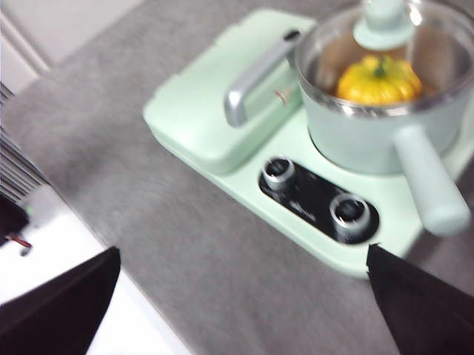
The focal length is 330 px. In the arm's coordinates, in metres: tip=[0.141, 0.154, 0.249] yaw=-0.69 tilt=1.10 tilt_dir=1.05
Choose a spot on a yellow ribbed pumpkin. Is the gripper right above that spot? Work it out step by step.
Yellow ribbed pumpkin: pixel (379, 80)
Going straight down, the gripper lands: below the image
Error right in the image ≈ 0.102 m
Error up in the image ≈ 0.231 m
Image right, in the arm's axes = (cos(yaw), sin(yaw)) = (cos(-0.69), sin(-0.69)) = (0.771, -0.637)
Image up, in the arm's axes = (-sin(yaw), cos(yaw)) = (0.637, 0.771)
Move = error right × image right + error up × image up = 0.102 × (0.771, -0.637) + 0.231 × (0.637, 0.771) = (0.226, 0.113) m
Target = tip + move = (0.141, 0.154) + (0.226, 0.113) = (0.367, 0.267) m
Distance to move = √(0.226² + 0.113²) = 0.253 m
Lined up (within 0.02 m)? 0.253 ≥ 0.02, so no
